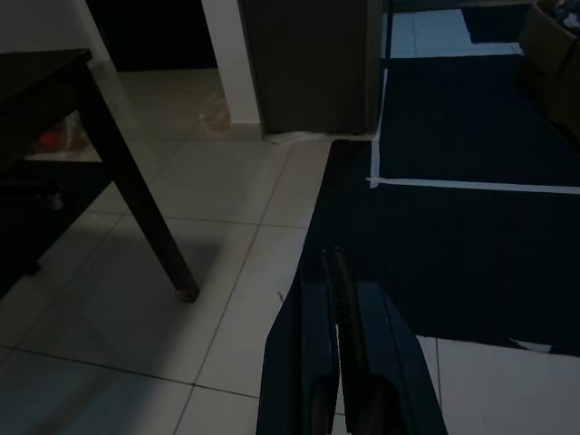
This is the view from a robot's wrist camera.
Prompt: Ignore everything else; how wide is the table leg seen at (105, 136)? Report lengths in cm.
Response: roughly 5.2 centimeters

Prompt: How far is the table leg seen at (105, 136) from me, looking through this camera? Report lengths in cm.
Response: roughly 70.6 centimeters

